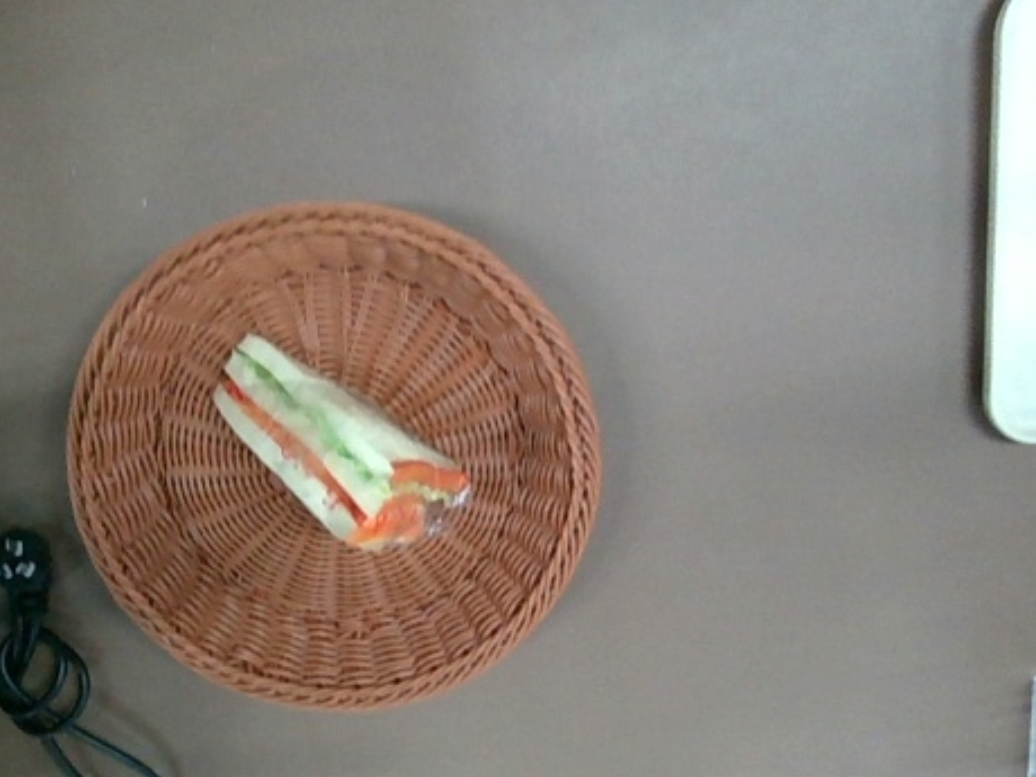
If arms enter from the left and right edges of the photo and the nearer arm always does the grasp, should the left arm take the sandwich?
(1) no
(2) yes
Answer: (2) yes
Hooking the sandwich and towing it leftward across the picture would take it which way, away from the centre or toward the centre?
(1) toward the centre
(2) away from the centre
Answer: (2) away from the centre
